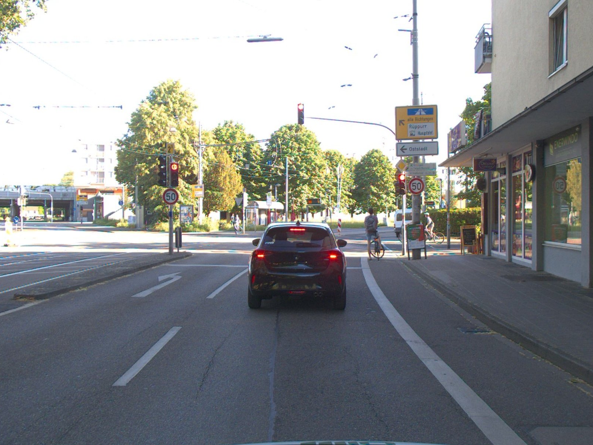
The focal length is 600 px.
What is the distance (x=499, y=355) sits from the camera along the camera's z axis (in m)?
7.05

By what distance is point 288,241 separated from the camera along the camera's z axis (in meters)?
9.94

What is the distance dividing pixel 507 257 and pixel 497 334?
1089 centimetres

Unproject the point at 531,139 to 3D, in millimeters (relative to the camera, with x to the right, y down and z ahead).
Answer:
(5977, -2001, 15046)

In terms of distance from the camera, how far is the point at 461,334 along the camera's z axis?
825 cm

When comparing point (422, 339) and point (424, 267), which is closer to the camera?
point (422, 339)

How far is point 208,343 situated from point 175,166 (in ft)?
189

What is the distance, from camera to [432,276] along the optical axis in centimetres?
1476

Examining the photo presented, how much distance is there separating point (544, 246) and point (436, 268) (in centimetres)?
303

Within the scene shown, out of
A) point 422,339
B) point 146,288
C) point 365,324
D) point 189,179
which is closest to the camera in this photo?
point 422,339

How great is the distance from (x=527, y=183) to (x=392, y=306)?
25.2 ft

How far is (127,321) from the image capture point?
9.01m

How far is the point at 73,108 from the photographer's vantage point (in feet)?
75.3

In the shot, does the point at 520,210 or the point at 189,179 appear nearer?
the point at 520,210

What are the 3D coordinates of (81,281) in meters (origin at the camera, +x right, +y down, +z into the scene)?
(-4.60, 1.21, 13.00)

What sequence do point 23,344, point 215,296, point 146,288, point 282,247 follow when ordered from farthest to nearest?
point 146,288, point 215,296, point 282,247, point 23,344

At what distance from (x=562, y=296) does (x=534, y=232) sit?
5.26m

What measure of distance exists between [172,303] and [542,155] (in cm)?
967

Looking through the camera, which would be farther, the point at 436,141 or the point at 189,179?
the point at 189,179

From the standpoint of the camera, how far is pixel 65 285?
487 inches

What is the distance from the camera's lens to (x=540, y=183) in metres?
14.9

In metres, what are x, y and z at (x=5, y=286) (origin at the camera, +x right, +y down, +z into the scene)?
(-6.36, 1.33, 13.31)

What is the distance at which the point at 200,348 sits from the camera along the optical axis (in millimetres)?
7225
